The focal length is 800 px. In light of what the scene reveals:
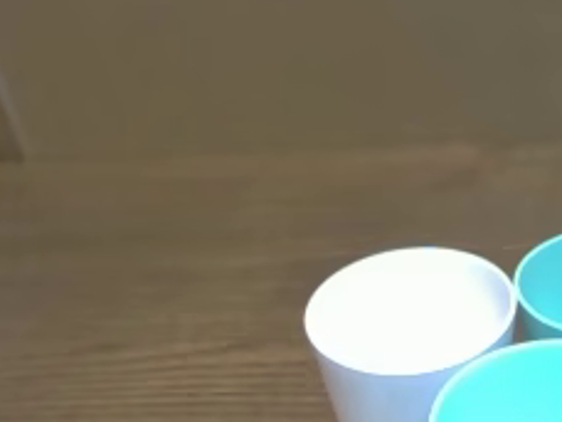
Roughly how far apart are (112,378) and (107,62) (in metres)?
0.311

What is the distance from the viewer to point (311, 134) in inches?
25.27

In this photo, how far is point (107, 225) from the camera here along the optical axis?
588 mm

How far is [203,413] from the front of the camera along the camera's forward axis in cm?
38.4

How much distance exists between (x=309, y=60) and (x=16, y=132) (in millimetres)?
257

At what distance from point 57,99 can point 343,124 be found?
0.747ft

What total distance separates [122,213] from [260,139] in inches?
4.87

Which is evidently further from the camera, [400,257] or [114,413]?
[114,413]

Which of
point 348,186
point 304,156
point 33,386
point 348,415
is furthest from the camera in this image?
point 304,156

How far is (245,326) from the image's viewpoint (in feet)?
1.454

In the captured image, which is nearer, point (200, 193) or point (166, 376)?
point (166, 376)

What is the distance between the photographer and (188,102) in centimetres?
65.8

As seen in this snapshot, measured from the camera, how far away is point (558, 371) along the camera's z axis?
0.246 metres

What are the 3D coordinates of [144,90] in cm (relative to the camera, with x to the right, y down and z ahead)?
(-10.0, -9.3, 66.3)

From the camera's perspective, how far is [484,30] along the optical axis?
1.850 ft

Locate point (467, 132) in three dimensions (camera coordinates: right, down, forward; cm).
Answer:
(14.2, -6.1, 60.4)

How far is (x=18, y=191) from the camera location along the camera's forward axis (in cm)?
67.1

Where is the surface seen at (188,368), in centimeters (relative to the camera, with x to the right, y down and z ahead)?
(-4.4, 7.9, 41.9)

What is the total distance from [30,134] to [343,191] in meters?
0.283

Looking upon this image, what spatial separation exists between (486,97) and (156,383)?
32.2 cm

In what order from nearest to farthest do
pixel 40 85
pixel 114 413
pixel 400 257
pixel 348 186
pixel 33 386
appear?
pixel 400 257
pixel 114 413
pixel 33 386
pixel 348 186
pixel 40 85

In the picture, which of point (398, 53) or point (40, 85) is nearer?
point (398, 53)

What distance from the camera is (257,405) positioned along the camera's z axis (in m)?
0.381
